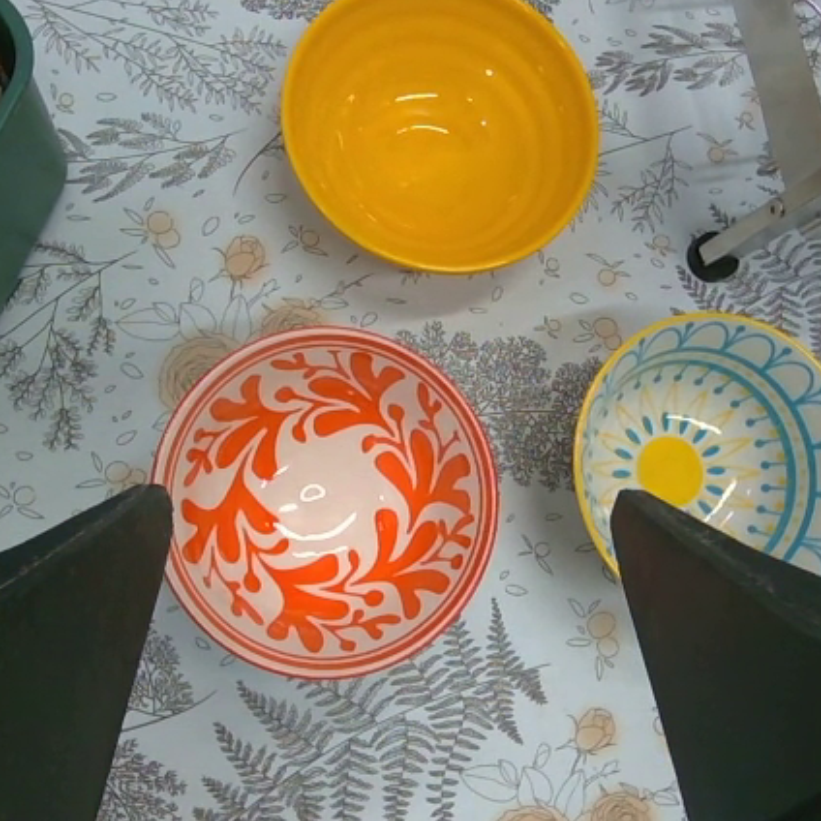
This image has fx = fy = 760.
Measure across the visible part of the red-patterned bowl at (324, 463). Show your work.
Actual size ≈ 11.4 cm
Edge pixels: (300, 329), (356, 675)
Size in the image = √((356 - 300)² + (675 - 329)²) = 351 px
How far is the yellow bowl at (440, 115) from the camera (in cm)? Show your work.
Actual size ≈ 12.6 cm
Edge pixels: (283, 122), (597, 122)
Size in the image = 597 - 283 = 314 px
Depth = focal length × actual size / size in the image = 760 × 12.6 / 314 = 30.5 cm
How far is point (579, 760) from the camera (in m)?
0.319
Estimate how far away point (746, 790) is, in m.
0.095
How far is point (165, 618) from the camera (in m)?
0.302
